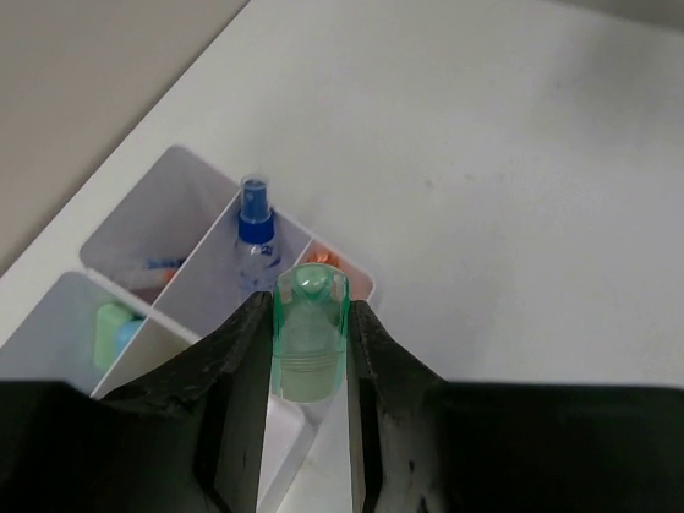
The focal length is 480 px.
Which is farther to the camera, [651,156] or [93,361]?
[651,156]

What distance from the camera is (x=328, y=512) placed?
31.6 cm

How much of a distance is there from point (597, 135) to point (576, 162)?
4.0 centimetres

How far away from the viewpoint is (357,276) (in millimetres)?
319

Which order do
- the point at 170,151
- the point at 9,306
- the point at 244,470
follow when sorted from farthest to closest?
the point at 9,306 > the point at 170,151 > the point at 244,470

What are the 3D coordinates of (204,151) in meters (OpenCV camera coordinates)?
(-0.134, -0.103, 0.465)

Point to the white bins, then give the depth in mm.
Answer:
[156,213], 307 mm

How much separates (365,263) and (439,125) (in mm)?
165

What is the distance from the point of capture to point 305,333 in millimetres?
136

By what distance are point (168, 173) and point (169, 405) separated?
262mm

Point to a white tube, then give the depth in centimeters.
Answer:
(156,278), 28.9 centimeters

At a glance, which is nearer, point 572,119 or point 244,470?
point 244,470

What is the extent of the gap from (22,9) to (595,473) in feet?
1.448

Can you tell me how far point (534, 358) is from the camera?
1.169 ft

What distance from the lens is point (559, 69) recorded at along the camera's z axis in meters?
0.490

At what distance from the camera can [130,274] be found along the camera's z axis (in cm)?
27.9

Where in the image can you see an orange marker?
(323, 256)

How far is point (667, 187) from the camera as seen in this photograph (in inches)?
16.48

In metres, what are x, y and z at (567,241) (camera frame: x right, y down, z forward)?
(0.185, -0.012, 0.399)

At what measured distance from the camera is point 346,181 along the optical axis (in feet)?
1.442
